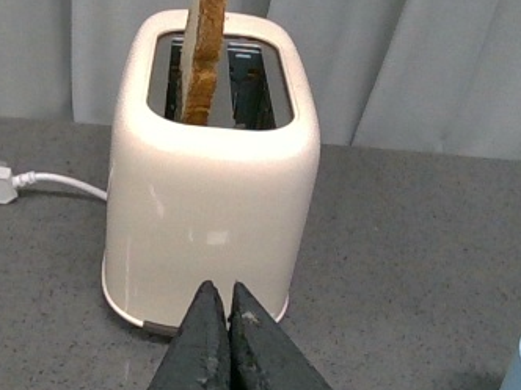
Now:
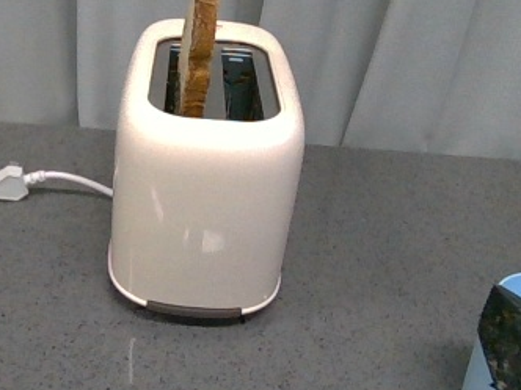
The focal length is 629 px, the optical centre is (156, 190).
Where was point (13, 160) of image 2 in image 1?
[1, 160]
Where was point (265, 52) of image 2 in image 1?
[276, 49]
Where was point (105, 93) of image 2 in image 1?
[102, 87]
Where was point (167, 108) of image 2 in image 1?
[167, 111]
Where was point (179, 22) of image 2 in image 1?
[182, 14]
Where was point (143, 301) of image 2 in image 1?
[139, 321]
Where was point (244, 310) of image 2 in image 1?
hidden
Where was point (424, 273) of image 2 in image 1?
[442, 288]
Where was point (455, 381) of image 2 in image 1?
out of view
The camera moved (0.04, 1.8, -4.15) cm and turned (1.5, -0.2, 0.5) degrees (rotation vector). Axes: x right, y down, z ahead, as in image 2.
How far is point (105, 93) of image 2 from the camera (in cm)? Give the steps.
Same point in image 1: (102, 87)
Lens distortion: small
With the camera's turn undone = (102, 87) rotated by (-1.5, 0.2, -0.5) degrees = (104, 104)
Shift in y = 104 − 93 = 11 px
Pixels from centre = 104 − 190 = -86 px
Depth = (focal length × move down − pixels from centre × move ahead) / shift = (629 × 1.8 − (-86) × (-4.15)) / 11 = (1132.2 − 356.9) / 11 = 775.3 / 11 = 70.5 cm
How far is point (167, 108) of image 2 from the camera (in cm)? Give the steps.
Same point in image 1: (167, 111)
Lens distortion: small
With the camera's turn undone = (167, 111) rotated by (-1.5, 0.2, -0.5) degrees = (169, 128)
Shift in y = 128 − 108 = 20 px
Pixels from centre = 128 − 190 = -62 px
Depth = (focal length × move down − pixels from centre × move ahead) / shift = (629 × 1.8 − (-62) × (-4.15)) / 20 = (1132.2 − 257.3) / 20 = 874.9 / 20 = 43.7 cm
